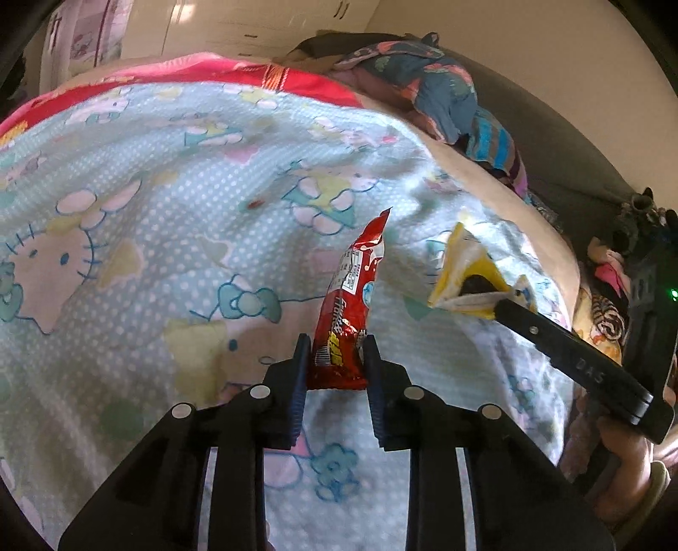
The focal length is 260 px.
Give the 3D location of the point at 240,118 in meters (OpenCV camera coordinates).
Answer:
(-0.123, -0.204, 0.268)

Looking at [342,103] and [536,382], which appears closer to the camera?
[536,382]

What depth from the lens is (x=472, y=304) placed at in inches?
6.41

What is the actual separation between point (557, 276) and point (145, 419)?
73.5cm

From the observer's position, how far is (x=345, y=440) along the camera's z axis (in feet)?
0.333

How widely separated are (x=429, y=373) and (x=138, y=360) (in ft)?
0.506

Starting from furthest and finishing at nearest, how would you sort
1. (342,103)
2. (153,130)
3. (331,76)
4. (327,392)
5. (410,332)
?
1. (331,76)
2. (342,103)
3. (153,130)
4. (410,332)
5. (327,392)

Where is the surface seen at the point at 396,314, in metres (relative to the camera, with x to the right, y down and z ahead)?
(0.039, 0.023, 0.166)

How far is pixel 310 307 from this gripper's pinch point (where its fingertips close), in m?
0.029

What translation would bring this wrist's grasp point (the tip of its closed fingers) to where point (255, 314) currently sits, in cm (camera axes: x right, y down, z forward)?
(-4.3, -1.6, 0.1)

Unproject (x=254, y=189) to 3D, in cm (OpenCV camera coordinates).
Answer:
(-6.2, -6.7, 18.2)

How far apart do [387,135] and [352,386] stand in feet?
1.462

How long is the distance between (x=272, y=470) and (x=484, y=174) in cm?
103.6

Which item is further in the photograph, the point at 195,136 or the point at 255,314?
the point at 195,136

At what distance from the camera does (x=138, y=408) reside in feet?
0.232

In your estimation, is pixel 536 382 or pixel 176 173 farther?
pixel 536 382

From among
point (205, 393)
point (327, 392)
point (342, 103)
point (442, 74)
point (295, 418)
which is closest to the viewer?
point (295, 418)

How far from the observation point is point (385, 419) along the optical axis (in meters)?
0.065

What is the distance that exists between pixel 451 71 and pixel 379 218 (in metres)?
1.025

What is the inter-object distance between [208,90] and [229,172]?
0.761 feet

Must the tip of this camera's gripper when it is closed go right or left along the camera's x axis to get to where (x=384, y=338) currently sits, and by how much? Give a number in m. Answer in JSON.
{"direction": "right", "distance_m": 0.029}

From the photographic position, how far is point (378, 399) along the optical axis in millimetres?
74

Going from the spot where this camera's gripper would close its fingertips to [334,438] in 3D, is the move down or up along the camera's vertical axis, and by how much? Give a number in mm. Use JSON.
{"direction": "down", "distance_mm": 37}

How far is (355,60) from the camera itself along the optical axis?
97.8 centimetres

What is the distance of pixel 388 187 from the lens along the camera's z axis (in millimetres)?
250

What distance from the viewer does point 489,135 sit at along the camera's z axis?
0.818 metres

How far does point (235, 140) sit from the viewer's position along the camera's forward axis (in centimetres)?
22.4
